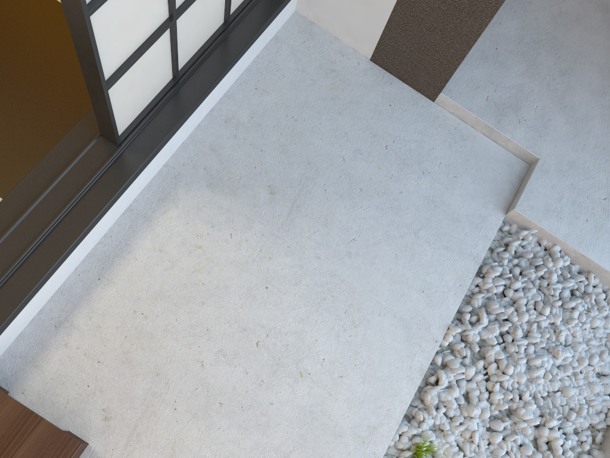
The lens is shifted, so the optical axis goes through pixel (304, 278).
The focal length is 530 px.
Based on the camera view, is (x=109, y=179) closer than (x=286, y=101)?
Yes

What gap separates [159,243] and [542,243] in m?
1.43

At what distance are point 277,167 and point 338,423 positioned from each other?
92cm

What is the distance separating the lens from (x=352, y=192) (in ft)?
6.35

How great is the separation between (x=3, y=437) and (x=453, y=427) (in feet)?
4.45

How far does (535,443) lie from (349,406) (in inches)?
27.6

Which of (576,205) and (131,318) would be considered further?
(576,205)

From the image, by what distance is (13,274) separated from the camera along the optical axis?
4.87ft

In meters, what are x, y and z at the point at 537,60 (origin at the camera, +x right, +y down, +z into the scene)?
(0.98, -0.93, 2.23)

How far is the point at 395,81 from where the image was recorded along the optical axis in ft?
6.98

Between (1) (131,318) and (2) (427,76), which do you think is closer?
(1) (131,318)

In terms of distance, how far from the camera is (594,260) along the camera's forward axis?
1.99 m

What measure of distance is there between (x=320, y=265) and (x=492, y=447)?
0.85 m

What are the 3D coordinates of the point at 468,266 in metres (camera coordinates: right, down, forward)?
(0.60, -0.05, 1.94)

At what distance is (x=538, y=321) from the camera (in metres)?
1.93

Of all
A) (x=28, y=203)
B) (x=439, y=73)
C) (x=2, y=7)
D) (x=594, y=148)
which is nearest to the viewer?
(x=28, y=203)

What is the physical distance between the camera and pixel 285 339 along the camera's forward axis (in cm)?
172

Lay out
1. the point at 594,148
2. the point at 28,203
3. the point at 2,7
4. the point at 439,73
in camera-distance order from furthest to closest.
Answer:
the point at 594,148, the point at 439,73, the point at 2,7, the point at 28,203

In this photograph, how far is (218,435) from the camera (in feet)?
5.24

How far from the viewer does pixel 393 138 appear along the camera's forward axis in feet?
6.70

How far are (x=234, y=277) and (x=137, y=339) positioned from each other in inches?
14.3

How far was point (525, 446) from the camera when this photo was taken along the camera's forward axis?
1.79m

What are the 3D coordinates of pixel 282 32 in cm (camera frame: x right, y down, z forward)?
(-9, -98, 209)
